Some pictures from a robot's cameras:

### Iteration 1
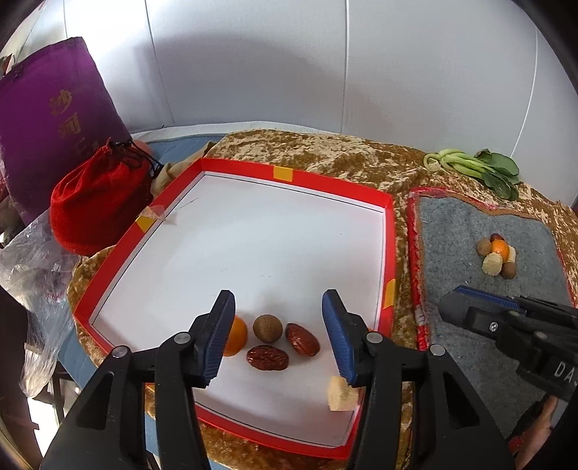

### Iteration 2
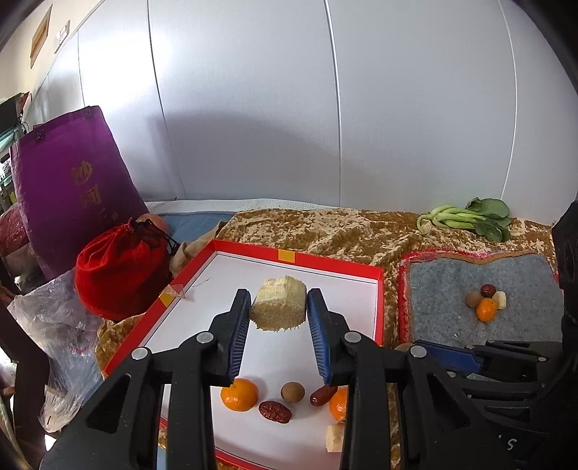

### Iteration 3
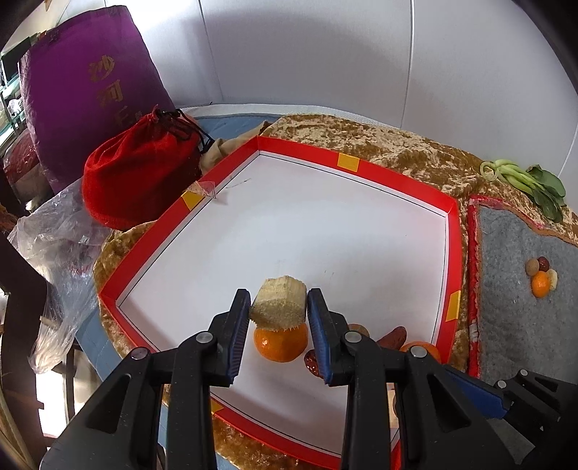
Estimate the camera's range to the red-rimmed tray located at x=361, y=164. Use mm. 230
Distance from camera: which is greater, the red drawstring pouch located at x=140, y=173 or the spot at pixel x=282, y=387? red drawstring pouch located at x=140, y=173
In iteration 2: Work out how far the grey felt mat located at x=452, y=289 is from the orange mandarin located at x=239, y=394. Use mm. 296
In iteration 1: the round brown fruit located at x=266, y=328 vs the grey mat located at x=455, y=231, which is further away grey mat
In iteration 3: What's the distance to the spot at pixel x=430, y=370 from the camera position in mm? 52
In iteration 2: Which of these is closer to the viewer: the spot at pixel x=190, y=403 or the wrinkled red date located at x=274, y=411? spot at pixel x=190, y=403
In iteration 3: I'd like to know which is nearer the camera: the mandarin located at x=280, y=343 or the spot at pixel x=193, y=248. mandarin located at x=280, y=343
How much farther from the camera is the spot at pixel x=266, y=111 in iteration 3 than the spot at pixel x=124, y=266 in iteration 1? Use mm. 169
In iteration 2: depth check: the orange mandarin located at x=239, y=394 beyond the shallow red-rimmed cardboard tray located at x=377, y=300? no
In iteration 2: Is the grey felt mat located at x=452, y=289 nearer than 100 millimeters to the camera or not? no
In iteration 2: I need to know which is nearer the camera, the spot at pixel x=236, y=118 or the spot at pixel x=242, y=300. spot at pixel x=242, y=300
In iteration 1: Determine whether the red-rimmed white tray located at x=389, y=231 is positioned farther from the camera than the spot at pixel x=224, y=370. yes
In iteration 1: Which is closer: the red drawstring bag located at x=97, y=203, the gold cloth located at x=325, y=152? red drawstring bag
